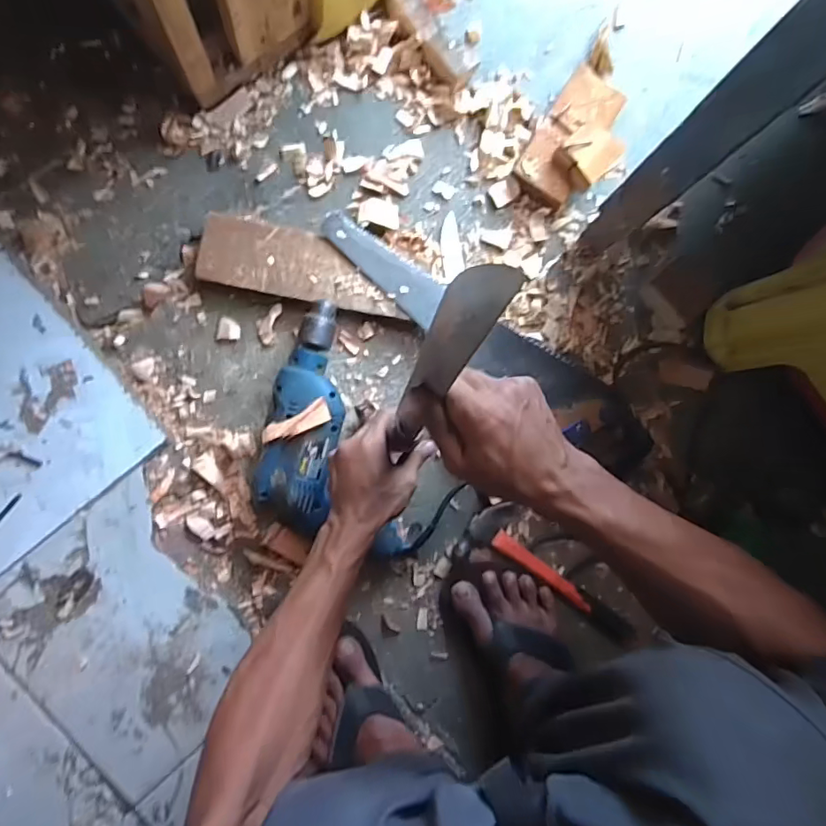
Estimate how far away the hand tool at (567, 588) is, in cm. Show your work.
Edges: (495, 536), (630, 638)
True size across the line of sight ~ 21.5 cm
Size in pixels = sqrt((630 - 495)**2 + (638 - 536)**2) = 169 px
Focal length ~ 510 px
Distance from the camera = focal length * true size / size in pixels = 510 * 21.5 / 169 = 64.9 cm
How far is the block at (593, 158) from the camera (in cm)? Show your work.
Edges: (569, 183), (617, 138)
True size across the line of sight ~ 8.4 cm
Size in pixels = sqrt((617 - 569)**2 + (183 - 138)**2) = 66 px
Distance from the camera = focal length * true size / size in pixels = 510 * 8.4 / 66 = 64.9 cm
